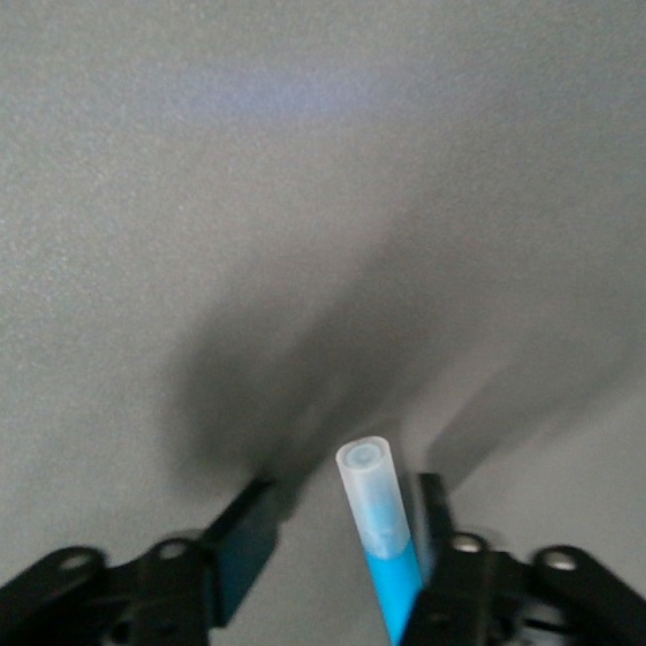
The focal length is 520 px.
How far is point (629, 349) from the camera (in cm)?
15.5
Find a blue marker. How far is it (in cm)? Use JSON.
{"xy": [366, 464], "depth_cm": 14.3}
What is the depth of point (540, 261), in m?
0.138
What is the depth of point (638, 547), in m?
0.189
